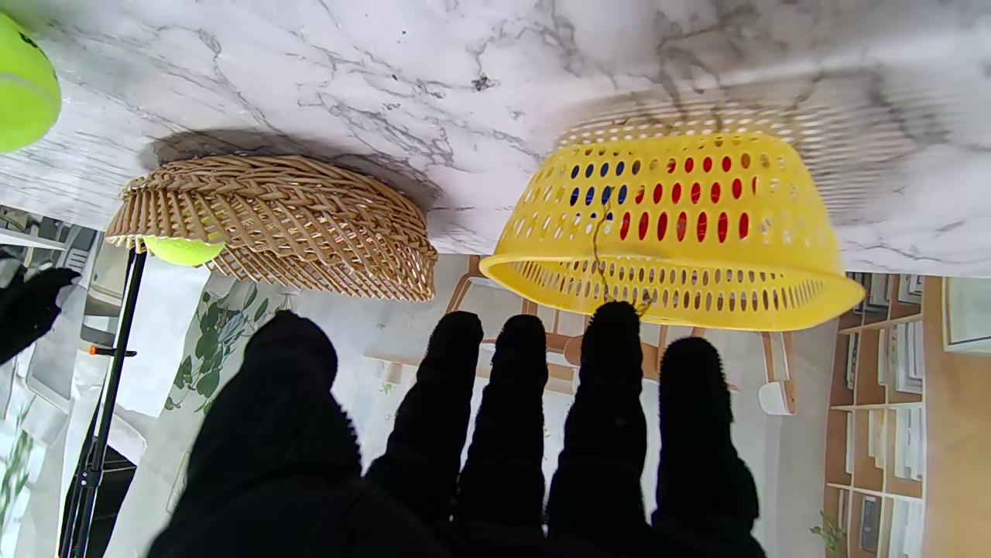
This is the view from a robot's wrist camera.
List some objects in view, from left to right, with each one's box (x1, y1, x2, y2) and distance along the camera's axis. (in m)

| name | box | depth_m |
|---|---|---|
| black tripod stand | [59, 249, 146, 558] | 1.069 |
| brown wicker basket | [106, 156, 437, 301] | 0.278 |
| green tennis ball | [142, 236, 225, 267] | 0.381 |
| yellow plastic basket | [480, 133, 864, 331] | 0.151 |
| wooden chair | [758, 332, 797, 415] | 0.646 |
| wooden bookshelf | [824, 275, 925, 558] | 0.606 |

